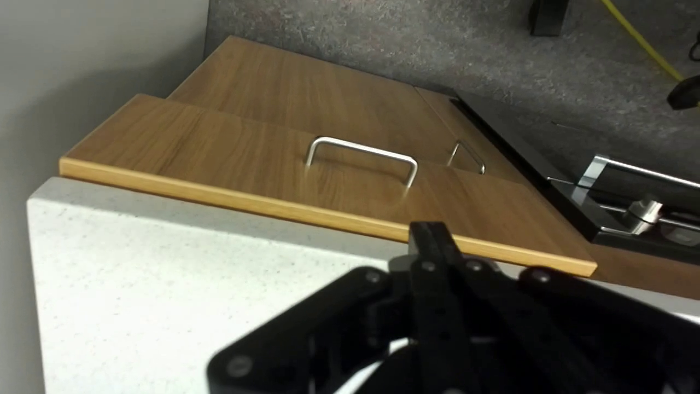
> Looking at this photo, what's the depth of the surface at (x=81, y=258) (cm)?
Approx. 27.8 centimeters.
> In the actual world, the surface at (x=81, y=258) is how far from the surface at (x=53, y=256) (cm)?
Approx. 1.8 centimeters.
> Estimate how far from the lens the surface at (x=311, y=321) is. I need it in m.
Approx. 0.100 meters.
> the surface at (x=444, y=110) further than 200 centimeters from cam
Nope.
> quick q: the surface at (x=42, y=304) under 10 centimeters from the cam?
Nope.
